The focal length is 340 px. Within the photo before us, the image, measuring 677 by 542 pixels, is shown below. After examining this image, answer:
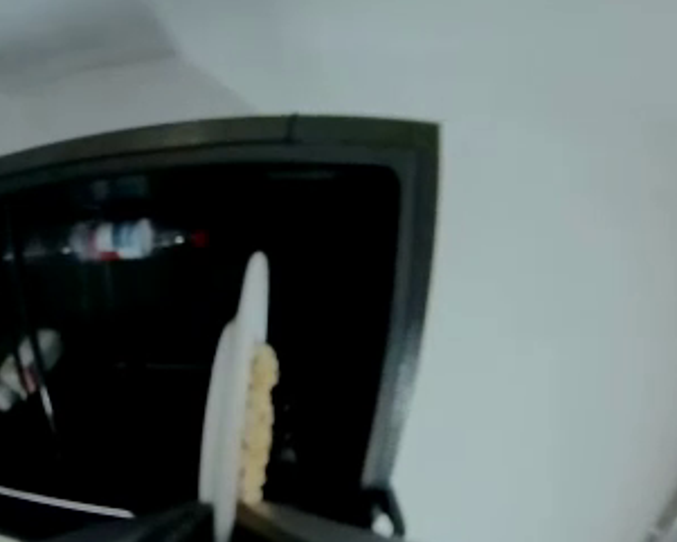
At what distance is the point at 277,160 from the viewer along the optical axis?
246 millimetres

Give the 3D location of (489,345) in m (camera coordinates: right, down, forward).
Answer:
(0.345, 0.154, 0.778)

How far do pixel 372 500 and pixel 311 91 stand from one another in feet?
2.09

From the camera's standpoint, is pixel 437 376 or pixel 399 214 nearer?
pixel 399 214

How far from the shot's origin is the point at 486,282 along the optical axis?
75.5cm

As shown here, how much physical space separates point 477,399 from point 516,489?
0.38m

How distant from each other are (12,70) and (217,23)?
1.254 feet

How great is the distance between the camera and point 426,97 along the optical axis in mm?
665

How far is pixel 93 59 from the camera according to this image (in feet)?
1.56

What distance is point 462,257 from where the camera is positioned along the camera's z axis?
73.5 cm

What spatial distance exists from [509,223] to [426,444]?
1.718 ft

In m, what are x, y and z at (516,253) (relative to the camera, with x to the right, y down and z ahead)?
(0.386, -0.047, 0.763)

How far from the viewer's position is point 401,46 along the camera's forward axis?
0.63 m

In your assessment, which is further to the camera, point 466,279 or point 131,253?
point 466,279

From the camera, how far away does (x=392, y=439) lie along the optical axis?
0.30 meters

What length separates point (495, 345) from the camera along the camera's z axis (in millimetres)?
784

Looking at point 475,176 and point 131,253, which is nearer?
point 131,253

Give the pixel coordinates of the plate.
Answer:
(226,412)
